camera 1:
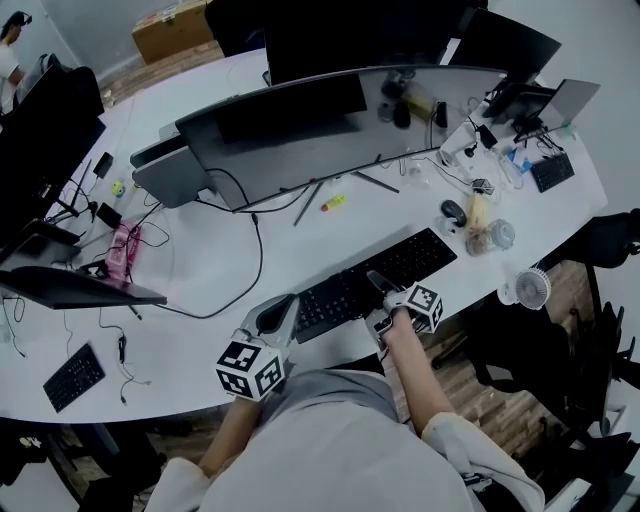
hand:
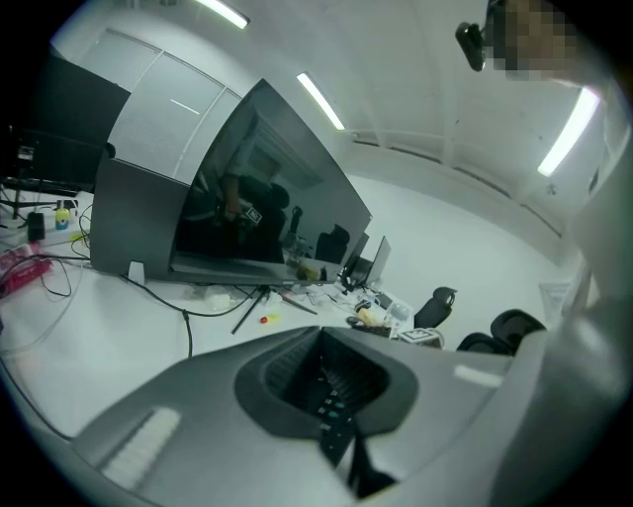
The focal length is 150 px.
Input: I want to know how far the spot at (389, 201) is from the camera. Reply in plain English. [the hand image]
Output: The depth is 276 cm.
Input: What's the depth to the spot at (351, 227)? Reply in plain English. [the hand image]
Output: Approximately 56 cm.
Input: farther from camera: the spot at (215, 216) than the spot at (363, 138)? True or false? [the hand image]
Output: False
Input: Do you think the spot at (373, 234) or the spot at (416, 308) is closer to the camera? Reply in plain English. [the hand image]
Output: Pretty sure it's the spot at (416, 308).
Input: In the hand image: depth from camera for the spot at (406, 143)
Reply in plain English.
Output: Looks like 263 cm.
